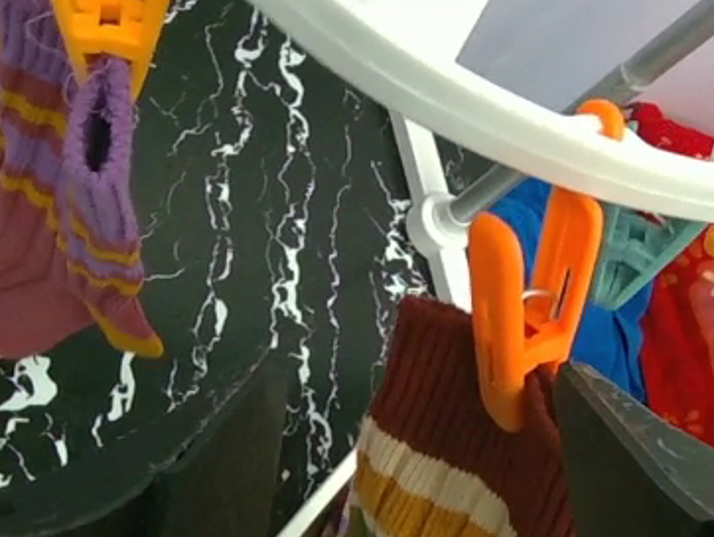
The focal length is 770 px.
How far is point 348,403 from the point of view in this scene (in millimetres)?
590

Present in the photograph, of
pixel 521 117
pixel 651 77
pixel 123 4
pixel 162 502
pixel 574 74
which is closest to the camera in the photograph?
pixel 162 502

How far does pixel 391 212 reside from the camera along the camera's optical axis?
68.7 cm

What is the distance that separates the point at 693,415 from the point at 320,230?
1.310ft

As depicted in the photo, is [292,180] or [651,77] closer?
[651,77]

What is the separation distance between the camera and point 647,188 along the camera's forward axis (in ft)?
0.503

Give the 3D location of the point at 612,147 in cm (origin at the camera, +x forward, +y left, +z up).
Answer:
(14.9, -5.1, 2.4)

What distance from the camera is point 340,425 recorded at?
579 mm

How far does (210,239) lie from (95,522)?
52.3 centimetres

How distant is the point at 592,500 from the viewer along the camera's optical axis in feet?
0.386

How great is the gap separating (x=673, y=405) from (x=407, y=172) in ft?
1.134

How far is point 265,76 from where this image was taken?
26.50 inches

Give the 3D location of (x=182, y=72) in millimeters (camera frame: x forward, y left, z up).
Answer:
(632, 138, 157)

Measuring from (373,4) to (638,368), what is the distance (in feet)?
2.223

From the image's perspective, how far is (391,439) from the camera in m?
0.198

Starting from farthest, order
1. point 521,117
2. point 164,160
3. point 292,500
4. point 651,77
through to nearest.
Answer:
point 164,160 → point 292,500 → point 651,77 → point 521,117

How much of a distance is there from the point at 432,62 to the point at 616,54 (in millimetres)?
702

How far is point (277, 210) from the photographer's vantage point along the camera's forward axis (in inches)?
24.67

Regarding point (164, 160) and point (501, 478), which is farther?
point (164, 160)

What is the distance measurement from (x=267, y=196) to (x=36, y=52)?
0.423 meters

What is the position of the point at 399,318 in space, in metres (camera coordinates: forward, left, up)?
(0.189, -0.011, -0.012)

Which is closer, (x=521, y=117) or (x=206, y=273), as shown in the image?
(x=521, y=117)

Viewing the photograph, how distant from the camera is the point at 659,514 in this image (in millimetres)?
85
